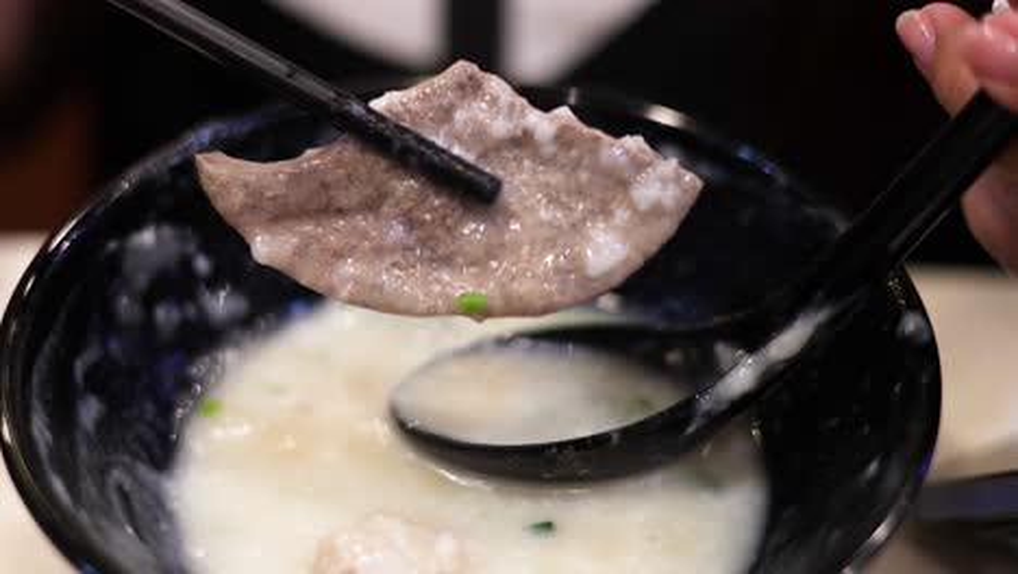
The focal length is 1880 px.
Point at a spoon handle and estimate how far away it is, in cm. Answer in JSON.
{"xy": [916, 201], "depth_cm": 33.5}
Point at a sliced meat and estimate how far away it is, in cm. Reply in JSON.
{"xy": [447, 233], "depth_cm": 34.4}
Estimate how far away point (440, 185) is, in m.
0.340
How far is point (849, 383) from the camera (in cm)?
36.8
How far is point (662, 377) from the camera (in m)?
0.400
